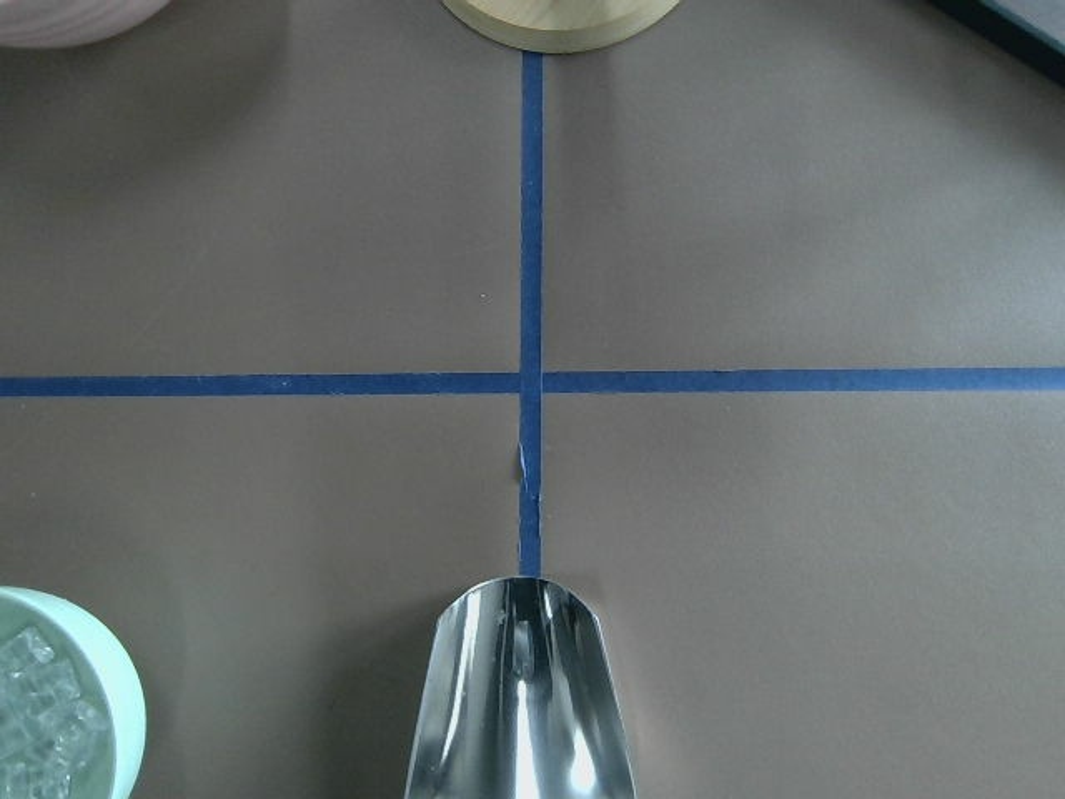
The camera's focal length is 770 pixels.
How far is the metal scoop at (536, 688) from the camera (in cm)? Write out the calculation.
Real size ≈ 8.0 cm
Edges: (425, 688), (611, 688)
Size in pixels = 611 - 425 = 186 px
Depth = focal length · real size / size in pixels = 770 · 8.0 / 186 = 33.1 cm
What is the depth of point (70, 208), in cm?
38.6
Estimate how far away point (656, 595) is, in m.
0.353
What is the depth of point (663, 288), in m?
0.360
